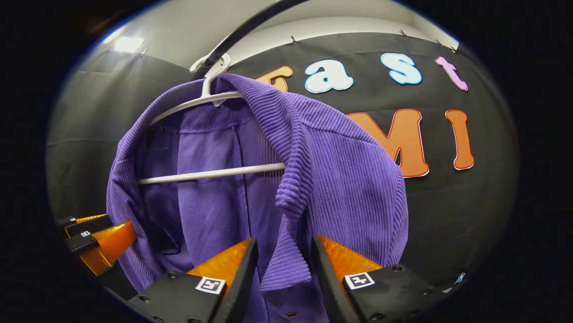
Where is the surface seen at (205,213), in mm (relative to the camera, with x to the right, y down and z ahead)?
(-94, 68, 162)

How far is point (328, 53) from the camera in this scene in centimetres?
67.8

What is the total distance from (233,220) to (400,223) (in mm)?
193

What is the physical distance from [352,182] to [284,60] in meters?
0.94

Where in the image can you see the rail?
(257,23)

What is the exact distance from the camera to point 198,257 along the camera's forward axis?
0.476 feet

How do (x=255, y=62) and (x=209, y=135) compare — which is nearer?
(x=209, y=135)

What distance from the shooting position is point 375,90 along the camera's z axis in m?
0.57

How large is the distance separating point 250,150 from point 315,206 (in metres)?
0.10

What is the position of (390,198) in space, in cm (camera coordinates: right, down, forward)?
(10.9, 4.2, 13.8)

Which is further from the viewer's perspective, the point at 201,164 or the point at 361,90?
the point at 361,90

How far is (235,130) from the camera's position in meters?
0.18

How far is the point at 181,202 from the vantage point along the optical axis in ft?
0.52

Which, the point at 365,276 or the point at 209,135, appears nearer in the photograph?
the point at 365,276

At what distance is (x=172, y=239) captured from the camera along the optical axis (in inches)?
6.98

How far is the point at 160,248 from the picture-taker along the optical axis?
0.558 feet

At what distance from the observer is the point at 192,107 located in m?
0.17

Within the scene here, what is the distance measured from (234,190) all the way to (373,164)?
15.9 centimetres
